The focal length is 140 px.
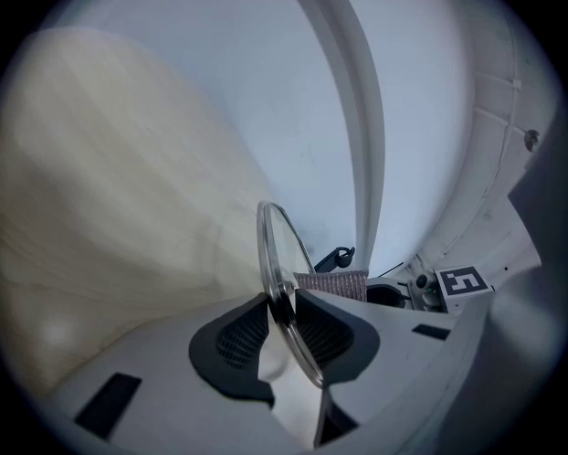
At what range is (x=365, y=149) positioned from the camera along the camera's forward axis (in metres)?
0.776

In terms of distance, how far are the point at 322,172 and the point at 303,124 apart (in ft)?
1.077

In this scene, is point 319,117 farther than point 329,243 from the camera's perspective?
No

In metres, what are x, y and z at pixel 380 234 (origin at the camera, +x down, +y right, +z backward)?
(0.077, 0.990, -1.250)

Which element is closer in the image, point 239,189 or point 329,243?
point 239,189

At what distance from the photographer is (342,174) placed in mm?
885

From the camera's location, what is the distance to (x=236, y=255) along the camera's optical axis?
0.185 m

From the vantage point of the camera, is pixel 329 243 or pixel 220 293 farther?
pixel 329 243

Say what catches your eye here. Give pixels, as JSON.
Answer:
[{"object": "lid", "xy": [277, 256]}]

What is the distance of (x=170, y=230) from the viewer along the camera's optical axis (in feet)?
0.330

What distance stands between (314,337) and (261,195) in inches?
18.59

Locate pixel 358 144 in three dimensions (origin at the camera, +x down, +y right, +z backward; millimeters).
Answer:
(-537, 487, -749)

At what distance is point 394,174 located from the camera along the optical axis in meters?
0.773

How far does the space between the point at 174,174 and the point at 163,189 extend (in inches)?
1.36

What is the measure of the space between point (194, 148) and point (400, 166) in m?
1.142

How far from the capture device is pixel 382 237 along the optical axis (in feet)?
4.251

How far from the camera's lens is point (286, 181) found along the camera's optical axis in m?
0.856

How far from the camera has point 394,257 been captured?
189.6 centimetres
